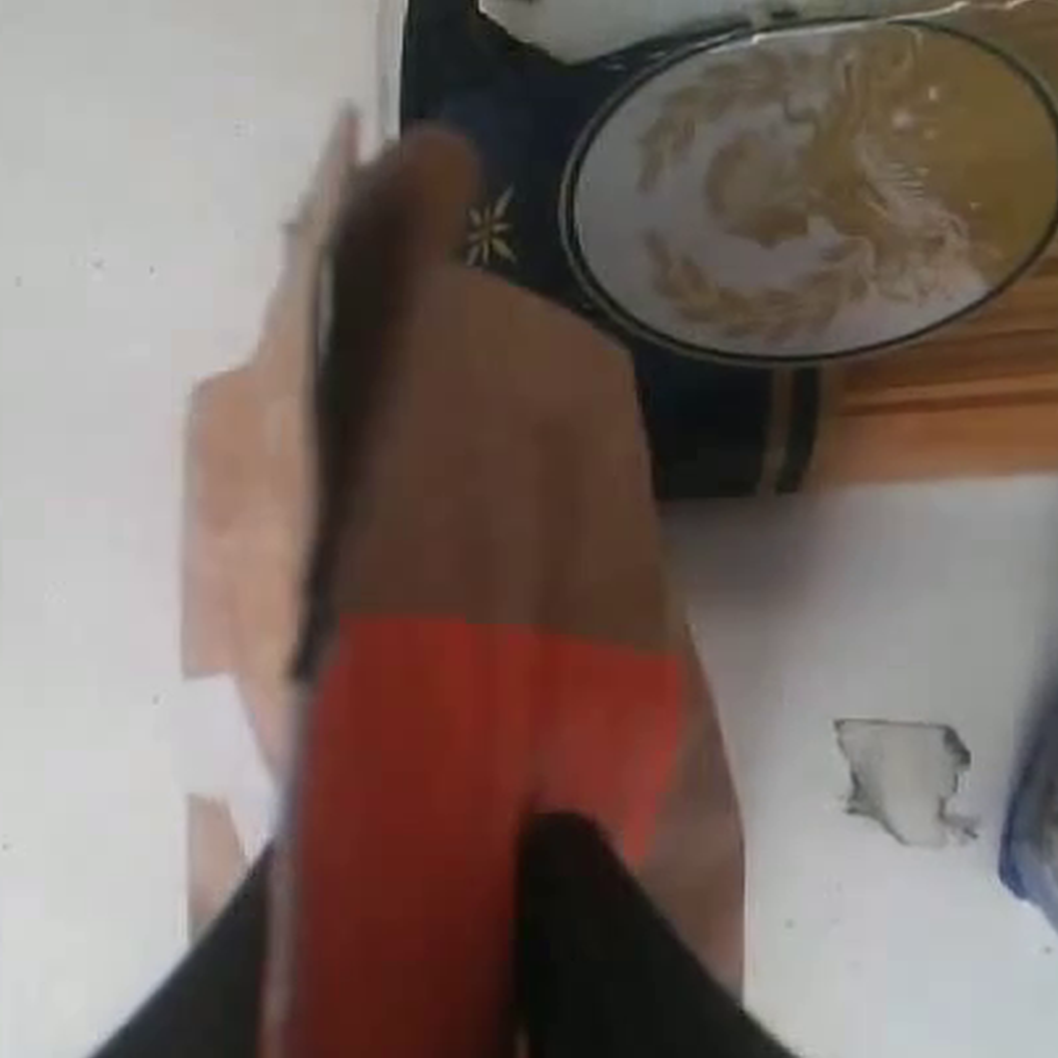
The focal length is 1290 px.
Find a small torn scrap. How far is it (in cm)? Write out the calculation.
Pixel: (906, 761)
Edges: (901, 723), (909, 844)
Size in the image = √((909 - 901)² + (844 - 723)²) = 121 px
Physical size ≈ 2.0 cm
Distance from the camera = focal length · physical size / size in the image = 1290 · 2.0 / 121 = 21.3 cm
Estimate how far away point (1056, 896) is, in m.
0.184
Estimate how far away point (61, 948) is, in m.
0.250
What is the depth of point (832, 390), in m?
0.202
